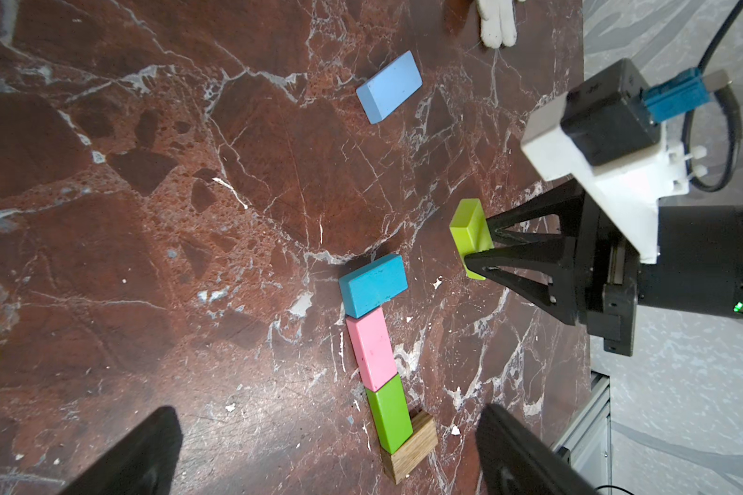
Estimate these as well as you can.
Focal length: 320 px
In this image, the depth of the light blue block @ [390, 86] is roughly 10.1 in.
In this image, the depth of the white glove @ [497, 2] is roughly 13.8 in.
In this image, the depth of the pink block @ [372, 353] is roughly 10.1 in.
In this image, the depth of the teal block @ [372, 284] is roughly 10.0 in.
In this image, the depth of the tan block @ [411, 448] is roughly 11.3 in.
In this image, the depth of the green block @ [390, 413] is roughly 10.7 in.
